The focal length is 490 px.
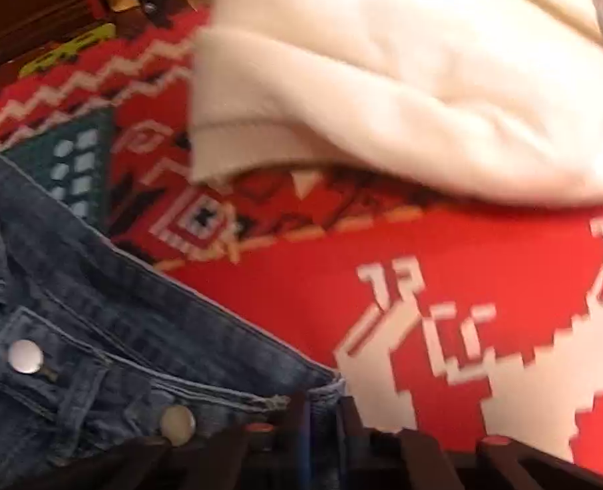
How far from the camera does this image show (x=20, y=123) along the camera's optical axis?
1.072ft

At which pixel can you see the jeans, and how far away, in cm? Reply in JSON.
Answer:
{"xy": [5, 317], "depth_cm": 21.9}

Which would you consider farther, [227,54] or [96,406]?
[227,54]

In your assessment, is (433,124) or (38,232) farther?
(38,232)

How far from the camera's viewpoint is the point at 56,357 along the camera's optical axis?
0.691 feet

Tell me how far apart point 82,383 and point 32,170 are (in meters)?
0.164

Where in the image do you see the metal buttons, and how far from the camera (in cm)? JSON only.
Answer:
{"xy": [26, 356], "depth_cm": 20.6}

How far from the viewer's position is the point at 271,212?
24.1 centimetres

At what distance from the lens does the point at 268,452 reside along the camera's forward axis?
9.3cm

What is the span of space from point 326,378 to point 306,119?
0.356ft

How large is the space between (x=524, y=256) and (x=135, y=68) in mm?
278

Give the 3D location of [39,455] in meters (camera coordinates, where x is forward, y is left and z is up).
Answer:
(0.185, 0.119, -0.092)

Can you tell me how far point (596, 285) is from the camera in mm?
193

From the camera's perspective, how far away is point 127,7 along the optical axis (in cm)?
121.1

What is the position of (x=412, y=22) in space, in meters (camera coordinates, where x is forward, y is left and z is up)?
(0.203, -0.049, 0.100)

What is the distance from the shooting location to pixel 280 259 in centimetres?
22.8

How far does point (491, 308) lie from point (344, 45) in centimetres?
13.1

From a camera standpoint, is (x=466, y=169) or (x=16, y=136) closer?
(x=466, y=169)

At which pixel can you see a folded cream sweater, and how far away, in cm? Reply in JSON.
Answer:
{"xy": [418, 56], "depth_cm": 19.9}

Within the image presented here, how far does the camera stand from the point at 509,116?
7.36 inches
